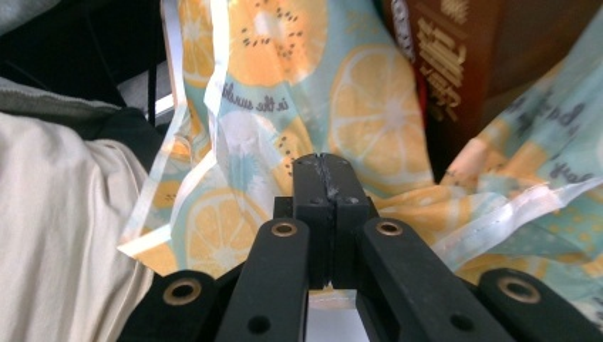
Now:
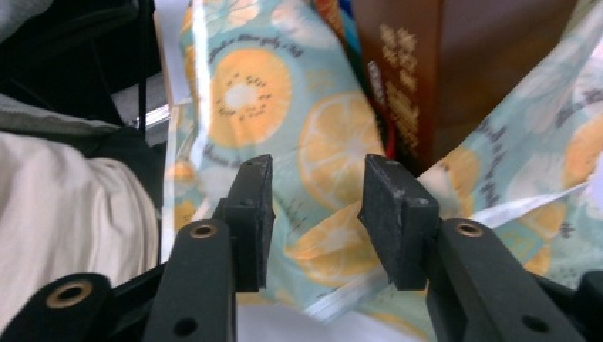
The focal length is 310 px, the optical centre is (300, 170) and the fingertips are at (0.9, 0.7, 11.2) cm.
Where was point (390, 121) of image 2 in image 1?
[421, 77]
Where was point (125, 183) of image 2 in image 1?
[124, 162]
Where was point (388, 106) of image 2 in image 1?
[420, 55]
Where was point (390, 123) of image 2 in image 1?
[421, 78]
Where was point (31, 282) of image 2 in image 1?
[22, 264]
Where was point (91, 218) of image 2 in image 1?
[86, 198]
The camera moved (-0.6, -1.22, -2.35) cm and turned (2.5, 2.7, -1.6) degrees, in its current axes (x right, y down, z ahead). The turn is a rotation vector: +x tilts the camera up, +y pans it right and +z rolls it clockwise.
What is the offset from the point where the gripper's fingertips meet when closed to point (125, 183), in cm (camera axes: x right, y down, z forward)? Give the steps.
In image 1: (124, 162)
Lens distortion: small
With the camera's turn undone = (124, 162) rotated by (-2.5, -2.7, 1.6) degrees = (104, 170)
Shift in x = 104 - 125 = -21 px
Pixels from centre = 104 - 300 = -196 px
Depth = (focal length * move right - pixels from centre * move ahead) / shift = (310 * (-0.6) - (-196) * (-2.35)) / (-21) = (-186 - 460.6) / (-21) = -646.6 / (-21) = 30.8 cm
Right of the camera = (x - centre x) * depth / focal length = (125 - 300) * 30.8 / 310 = -17.4 cm
Down from the camera = (y - centre y) * depth / focal length = (183 - 170) * 30.8 / 310 = 1.3 cm
Offset = (right, down, depth) - fingertips = (-17.4, 1.3, 30.8) - (0.9, 0.7, 11.2) = (-18.3, 0.6, 19.6) cm
Between the fingers? no
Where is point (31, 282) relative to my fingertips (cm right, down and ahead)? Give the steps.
In image 1: (22, 264)
Lens distortion: small
With the camera's turn undone = (22, 264) rotated by (-2.5, -2.7, 1.6) degrees = (-13, 275)
Shift in x = -13 - 31 = -44 px
Pixels from centre = -13 - 300 = -313 px
Depth = (focal length * move right - pixels from centre * move ahead) / shift = (310 * (-0.6) - (-313) * (-2.35)) / (-44) = (-186 - 735.55) / (-44) = -921.55 / (-44) = 20.9 cm
Right of the camera ~ -18.3 cm
Down from the camera ~ 7.7 cm
Offset = (right, down, depth) - fingertips = (-18.3, 7.7, 20.9) - (0.9, 0.7, 11.2) = (-19.2, 7.0, 9.7) cm
Between the fingers? no
